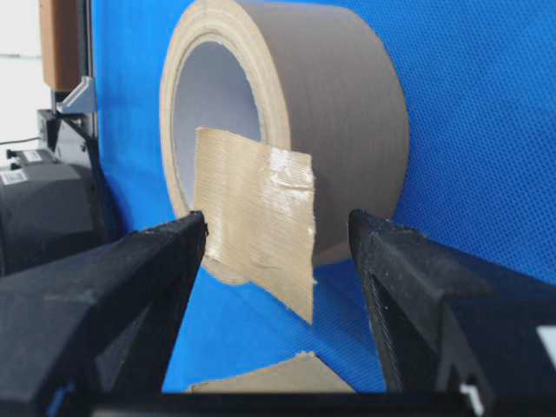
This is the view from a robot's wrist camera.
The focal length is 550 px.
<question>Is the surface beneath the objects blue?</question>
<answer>Yes, it is blue.</answer>
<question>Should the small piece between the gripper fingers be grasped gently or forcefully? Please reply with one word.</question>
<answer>Gently</answer>
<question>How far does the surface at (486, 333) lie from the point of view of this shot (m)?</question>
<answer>0.072</answer>
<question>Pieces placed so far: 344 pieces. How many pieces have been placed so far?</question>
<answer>A total of 344 pieces have been placed so far.</answer>
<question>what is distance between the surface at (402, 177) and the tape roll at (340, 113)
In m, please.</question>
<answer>0.032</answer>
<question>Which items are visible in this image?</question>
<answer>Tape roll, tape pieces, black gripper fingers, blue surface, dark equipment</answer>
